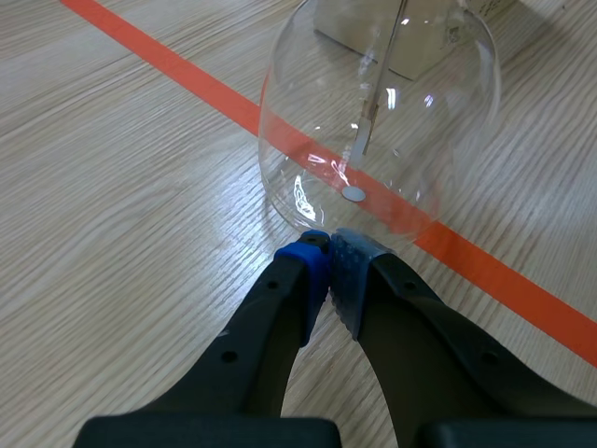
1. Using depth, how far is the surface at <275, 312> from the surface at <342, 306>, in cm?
5.5 centimetres
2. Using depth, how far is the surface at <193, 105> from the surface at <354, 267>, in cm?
15.4 centimetres
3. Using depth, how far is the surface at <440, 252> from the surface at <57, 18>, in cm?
31.1 centimetres
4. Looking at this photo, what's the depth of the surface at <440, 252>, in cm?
17.7 centimetres
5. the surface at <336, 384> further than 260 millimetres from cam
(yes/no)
no
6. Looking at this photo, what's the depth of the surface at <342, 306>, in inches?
5.7 inches
